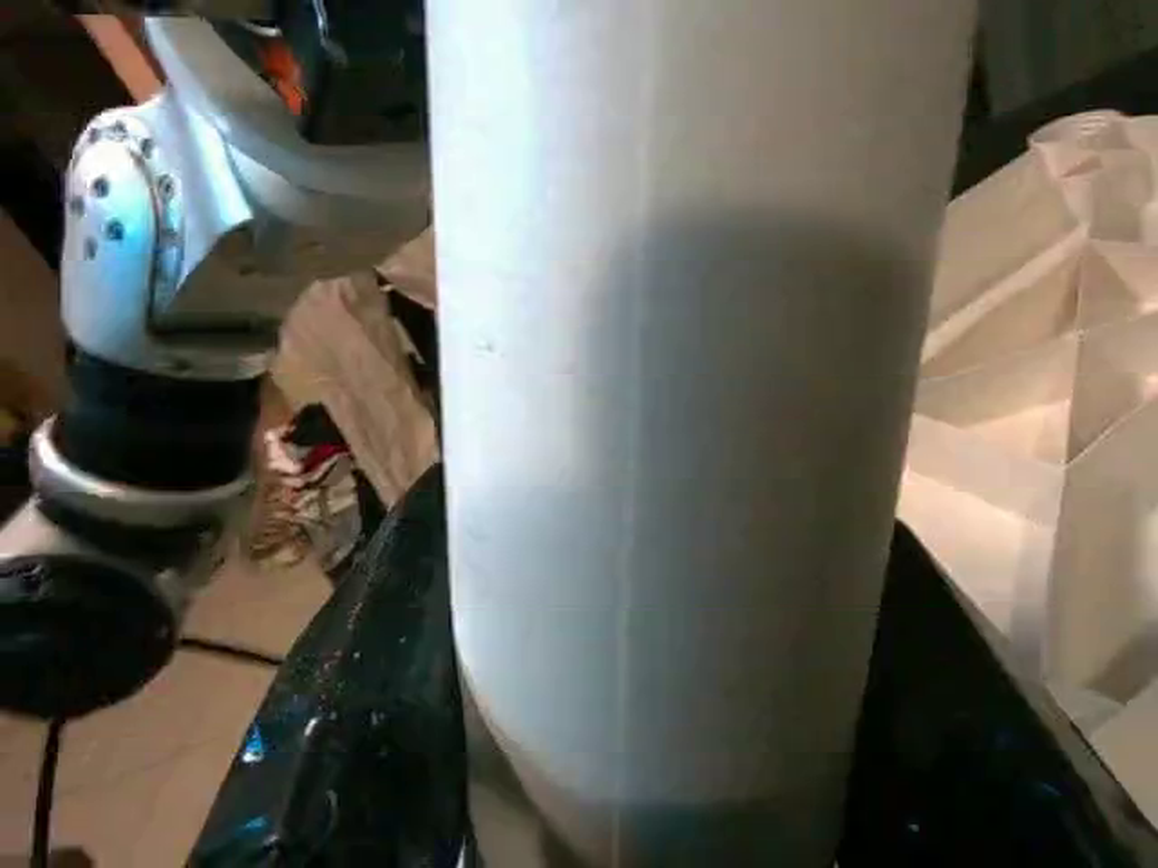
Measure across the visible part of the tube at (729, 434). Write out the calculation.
Actual size ≈ 4.0 cm
Edges: (444, 434), (907, 434)
Size in pixels = 907 − 444 = 463 px
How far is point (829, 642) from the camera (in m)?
0.06
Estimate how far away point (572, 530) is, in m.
0.06
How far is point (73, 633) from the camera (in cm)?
26.1
